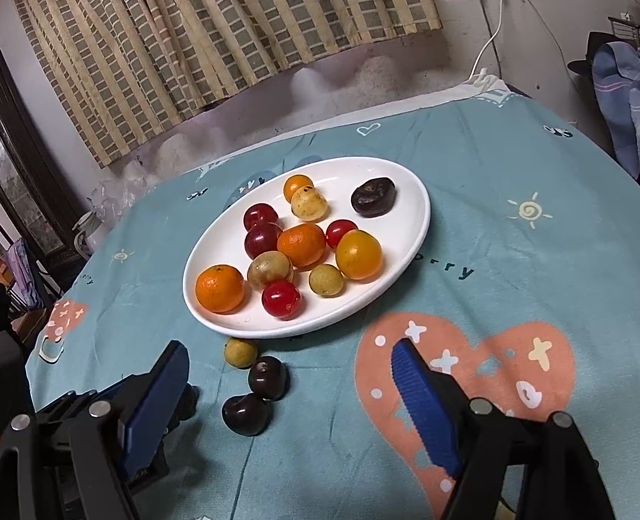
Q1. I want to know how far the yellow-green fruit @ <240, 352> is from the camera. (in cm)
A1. 23.1 cm

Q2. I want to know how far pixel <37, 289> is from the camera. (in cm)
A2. 134.4 cm

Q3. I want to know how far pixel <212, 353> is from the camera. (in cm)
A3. 26.0 cm

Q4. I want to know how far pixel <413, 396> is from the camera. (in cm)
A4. 9.7 cm

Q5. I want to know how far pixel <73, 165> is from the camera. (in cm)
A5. 120.4 cm

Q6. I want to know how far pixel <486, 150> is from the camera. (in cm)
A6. 31.6 cm

